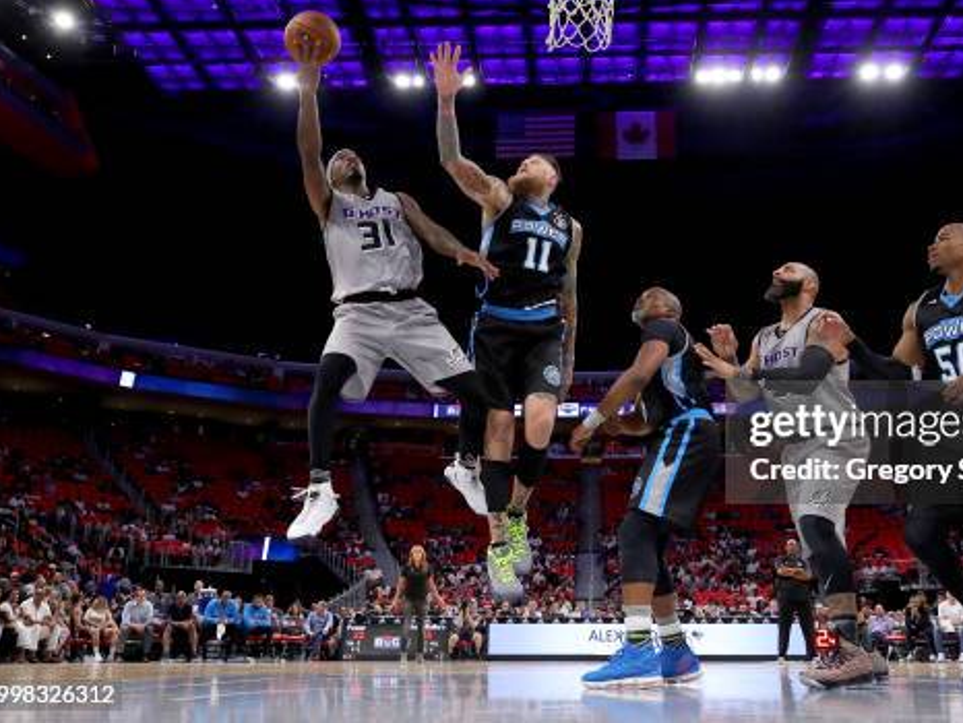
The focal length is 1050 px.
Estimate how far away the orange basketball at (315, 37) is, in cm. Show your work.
Endpoints: (283, 38), (340, 38)
Physical span ≈ 29.6 cm
Span in the image = 340 − 283 = 57 px
Depth = focal length × physical span / span in the image = 1050 × 29.6 / 57 = 545.3 cm
